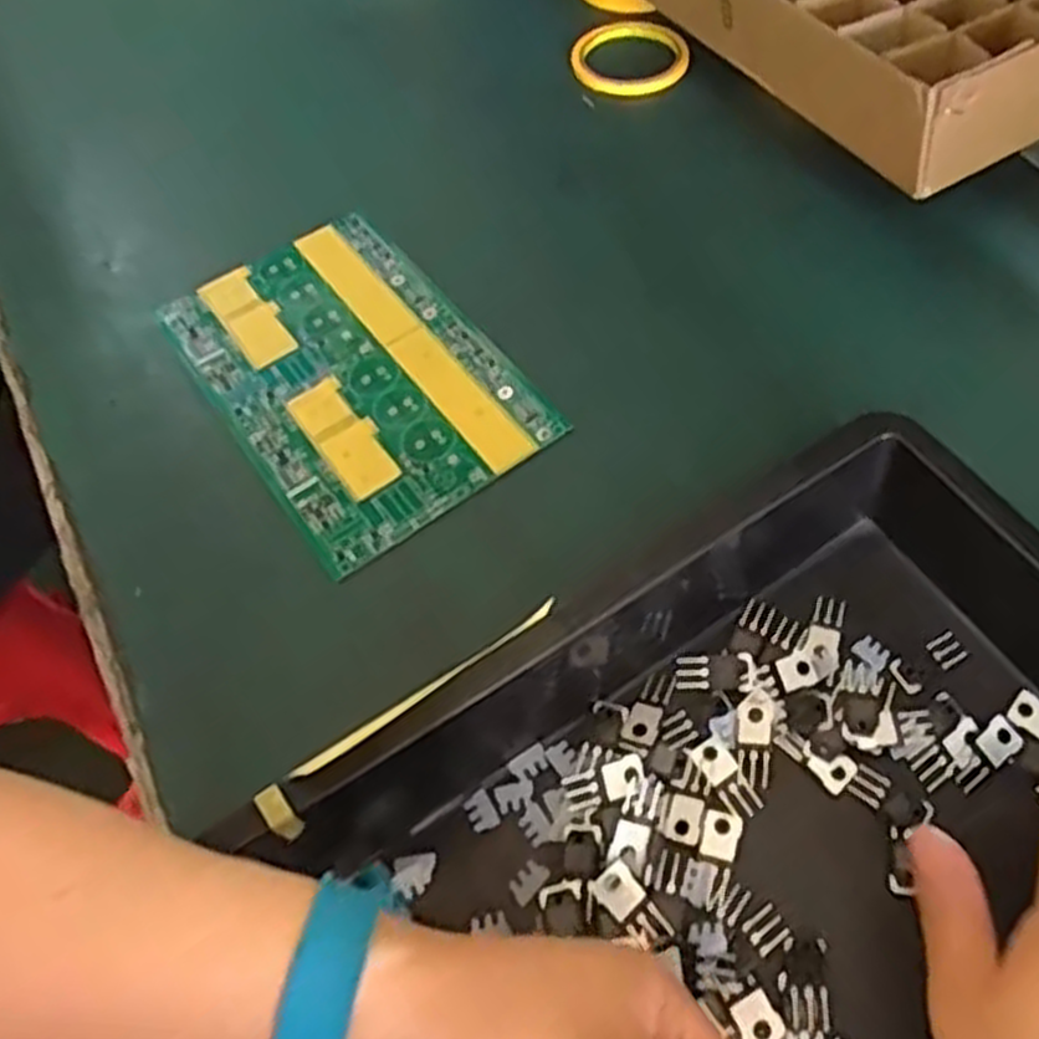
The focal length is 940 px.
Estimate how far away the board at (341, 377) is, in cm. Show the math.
Edges: (275, 250), (454, 509)
Real size ~ 18.4 cm
Apparent size = sqrt((454 - 275)**2 + (509 - 250)**2) = 315 px
Depth = focal length * real size / apparent size = 940 * 18.4 / 315 = 54.9 cm
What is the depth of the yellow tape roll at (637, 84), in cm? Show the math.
Edges: (569, 59), (690, 59)
Real size ~ 9.8 cm
Apparent size = 690 - 569 = 121 px
Depth = focal length * real size / apparent size = 940 * 9.8 / 121 = 76.1 cm
